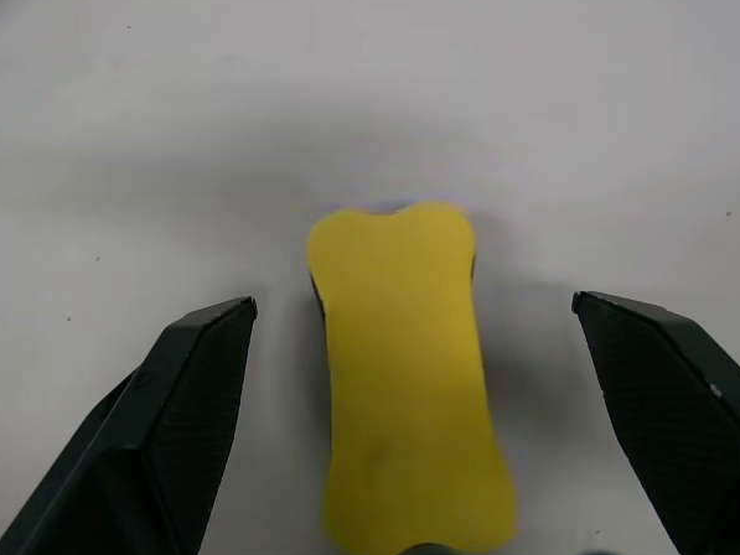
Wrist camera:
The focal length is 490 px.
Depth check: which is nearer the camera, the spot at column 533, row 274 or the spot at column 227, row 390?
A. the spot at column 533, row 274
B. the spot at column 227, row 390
B. the spot at column 227, row 390
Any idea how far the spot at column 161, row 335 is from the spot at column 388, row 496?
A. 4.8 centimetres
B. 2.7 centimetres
A. 4.8 centimetres
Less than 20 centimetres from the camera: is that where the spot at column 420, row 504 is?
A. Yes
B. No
A. Yes
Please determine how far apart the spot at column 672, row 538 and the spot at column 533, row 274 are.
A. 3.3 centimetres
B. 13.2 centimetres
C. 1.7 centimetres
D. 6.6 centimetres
D. 6.6 centimetres
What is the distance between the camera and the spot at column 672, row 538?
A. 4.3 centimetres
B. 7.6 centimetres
B. 7.6 centimetres
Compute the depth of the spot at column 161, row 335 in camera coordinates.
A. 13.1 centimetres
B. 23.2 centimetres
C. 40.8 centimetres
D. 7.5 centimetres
D. 7.5 centimetres
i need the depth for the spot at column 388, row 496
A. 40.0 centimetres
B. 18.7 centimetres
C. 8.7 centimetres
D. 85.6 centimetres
C. 8.7 centimetres
